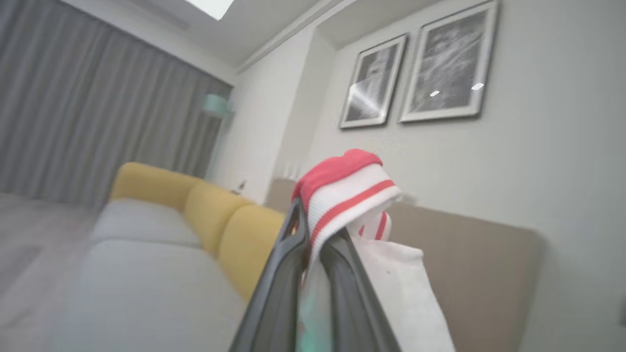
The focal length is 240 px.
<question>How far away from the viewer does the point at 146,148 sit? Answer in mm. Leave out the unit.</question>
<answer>2868</answer>
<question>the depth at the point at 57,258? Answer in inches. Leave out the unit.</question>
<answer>54.3</answer>
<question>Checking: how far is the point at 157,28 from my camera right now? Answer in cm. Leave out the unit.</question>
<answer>271.9</answer>
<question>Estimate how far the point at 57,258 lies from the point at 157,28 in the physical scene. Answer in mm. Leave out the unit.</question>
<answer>2684</answer>
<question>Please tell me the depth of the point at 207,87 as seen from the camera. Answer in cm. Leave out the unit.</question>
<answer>319.5</answer>
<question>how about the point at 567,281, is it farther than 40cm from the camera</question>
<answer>yes</answer>
